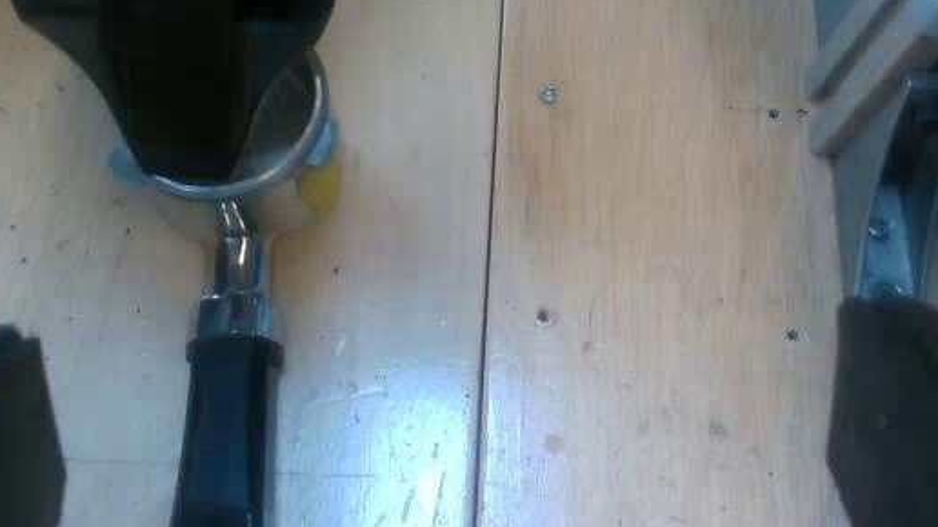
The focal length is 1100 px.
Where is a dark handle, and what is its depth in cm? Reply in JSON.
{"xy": [220, 491], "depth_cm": 27.1}
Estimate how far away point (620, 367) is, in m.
0.31
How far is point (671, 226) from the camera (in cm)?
32.8
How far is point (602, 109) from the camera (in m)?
0.34
